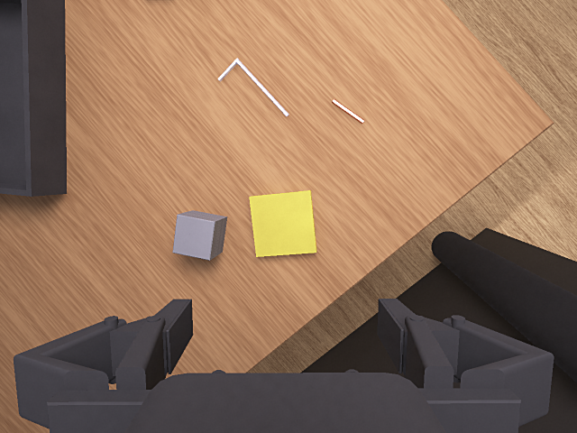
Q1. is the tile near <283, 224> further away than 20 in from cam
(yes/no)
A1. No.

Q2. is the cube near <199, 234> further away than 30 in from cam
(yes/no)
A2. No.

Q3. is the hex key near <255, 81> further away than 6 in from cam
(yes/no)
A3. Yes.

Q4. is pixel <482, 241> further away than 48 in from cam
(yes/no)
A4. No.

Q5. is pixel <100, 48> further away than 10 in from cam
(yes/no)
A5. Yes.

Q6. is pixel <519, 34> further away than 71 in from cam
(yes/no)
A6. No.

